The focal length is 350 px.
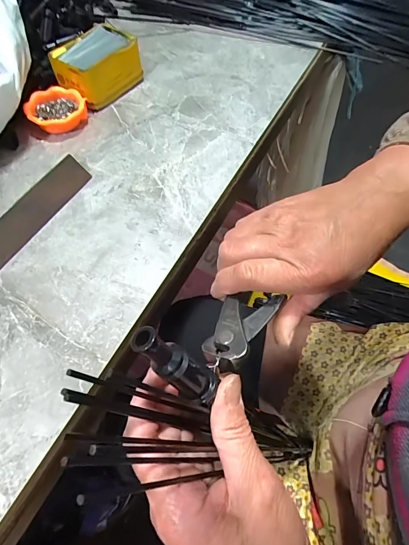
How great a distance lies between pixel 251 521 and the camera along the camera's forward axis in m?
0.172

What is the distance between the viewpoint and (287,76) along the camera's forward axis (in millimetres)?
564

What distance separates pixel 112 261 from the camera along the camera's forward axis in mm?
373

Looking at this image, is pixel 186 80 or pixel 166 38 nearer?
pixel 186 80

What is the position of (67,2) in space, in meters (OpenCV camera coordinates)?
(-0.244, -0.483, 0.624)

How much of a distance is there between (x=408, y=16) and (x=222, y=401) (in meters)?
0.790

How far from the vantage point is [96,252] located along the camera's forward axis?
380mm

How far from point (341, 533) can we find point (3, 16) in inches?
27.57

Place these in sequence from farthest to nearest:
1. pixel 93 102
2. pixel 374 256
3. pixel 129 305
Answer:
pixel 93 102 → pixel 129 305 → pixel 374 256

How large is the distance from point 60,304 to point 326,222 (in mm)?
261

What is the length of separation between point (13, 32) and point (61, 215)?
10.25 inches

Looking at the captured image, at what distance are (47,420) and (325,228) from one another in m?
0.266

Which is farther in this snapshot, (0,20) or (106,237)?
(0,20)

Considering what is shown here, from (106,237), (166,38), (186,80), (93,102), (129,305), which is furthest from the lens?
(166,38)

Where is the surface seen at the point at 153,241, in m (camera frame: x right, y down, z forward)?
(-0.057, -0.034, 0.387)

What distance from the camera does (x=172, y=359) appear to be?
0.595 feet

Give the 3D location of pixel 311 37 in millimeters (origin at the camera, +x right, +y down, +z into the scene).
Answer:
(197, -434, 646)

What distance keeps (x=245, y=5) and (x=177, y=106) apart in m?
0.352

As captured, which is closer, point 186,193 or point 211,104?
point 186,193

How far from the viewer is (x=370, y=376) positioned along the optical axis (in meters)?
0.432

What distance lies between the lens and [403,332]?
0.474 metres

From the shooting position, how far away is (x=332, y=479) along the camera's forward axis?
0.357 metres

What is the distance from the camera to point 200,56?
60.9 centimetres
